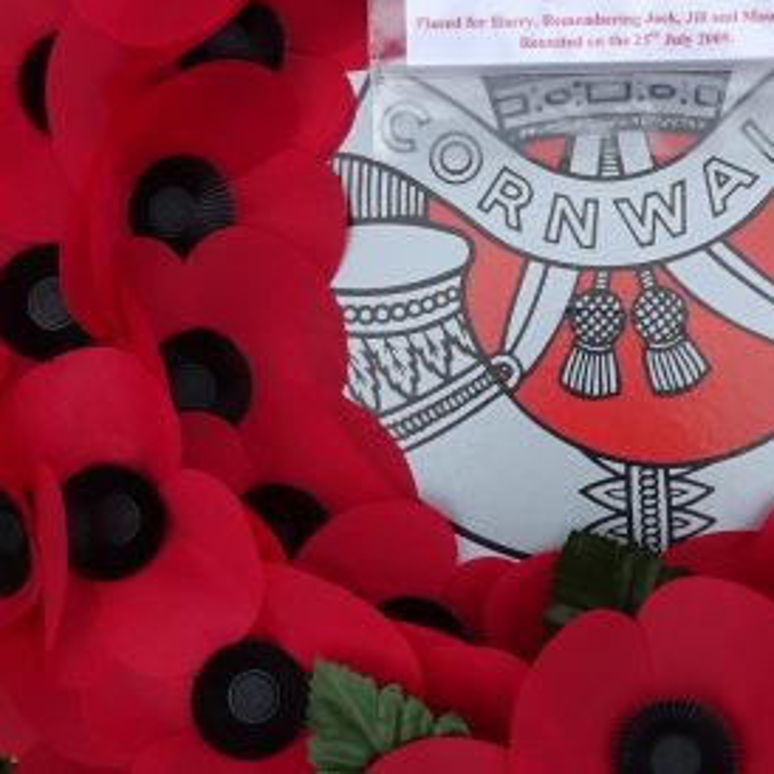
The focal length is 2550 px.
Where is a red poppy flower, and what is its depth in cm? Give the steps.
Location: (125, 521)
Endpoints: (63, 360), (182, 668)
Span in the image = √((182 − 63)² + (668 − 360)²) = 330 px
Actual span ≈ 8.1 cm
Depth = focal length × actual span / span in the image = 2550 × 8.1 / 330 = 62.6 cm
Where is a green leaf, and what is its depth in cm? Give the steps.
Location: (603, 577)
Endpoints: (552, 591), (676, 569)
Span in the image = √((676 − 552)² + (591 − 569)²) = 126 px
Actual span ≈ 3.2 cm
Depth = focal length × actual span / span in the image = 2550 × 3.2 / 126 = 64.8 cm
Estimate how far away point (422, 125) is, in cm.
68.6
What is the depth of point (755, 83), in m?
0.681
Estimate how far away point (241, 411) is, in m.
0.663
